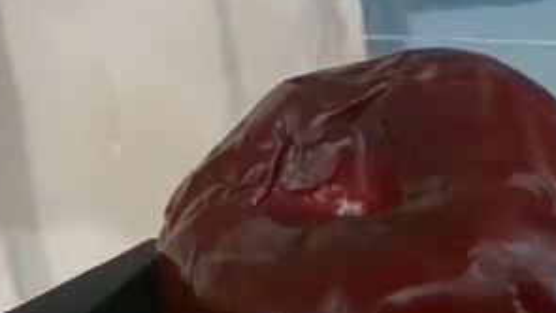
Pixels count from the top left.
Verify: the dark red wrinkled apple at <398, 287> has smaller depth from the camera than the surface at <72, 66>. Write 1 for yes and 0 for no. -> 1
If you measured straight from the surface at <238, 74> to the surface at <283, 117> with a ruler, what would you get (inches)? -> approximately 5.6 in
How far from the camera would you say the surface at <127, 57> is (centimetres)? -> approximately 21.3 cm
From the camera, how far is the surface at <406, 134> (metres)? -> approximately 0.082 m
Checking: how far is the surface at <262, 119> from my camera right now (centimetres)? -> approximately 9.3 cm
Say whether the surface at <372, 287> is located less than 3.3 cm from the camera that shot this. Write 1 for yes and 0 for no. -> 0
